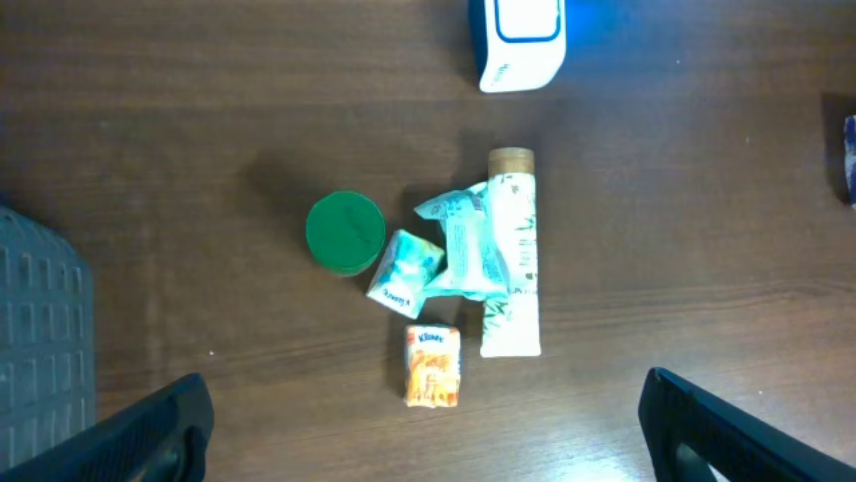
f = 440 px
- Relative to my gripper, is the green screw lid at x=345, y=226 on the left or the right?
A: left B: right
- A
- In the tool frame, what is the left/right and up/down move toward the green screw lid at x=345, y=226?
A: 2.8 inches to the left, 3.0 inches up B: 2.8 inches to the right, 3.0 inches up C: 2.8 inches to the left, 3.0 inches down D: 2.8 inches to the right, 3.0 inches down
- C
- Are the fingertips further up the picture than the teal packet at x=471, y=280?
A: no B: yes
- A
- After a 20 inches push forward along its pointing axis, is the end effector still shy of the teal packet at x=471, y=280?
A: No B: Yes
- A
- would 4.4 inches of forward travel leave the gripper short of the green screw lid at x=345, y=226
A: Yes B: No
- A
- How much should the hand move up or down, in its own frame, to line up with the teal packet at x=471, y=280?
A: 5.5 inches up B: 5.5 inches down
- B
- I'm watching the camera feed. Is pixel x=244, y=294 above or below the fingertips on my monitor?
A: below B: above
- B
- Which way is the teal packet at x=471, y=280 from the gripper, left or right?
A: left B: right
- B
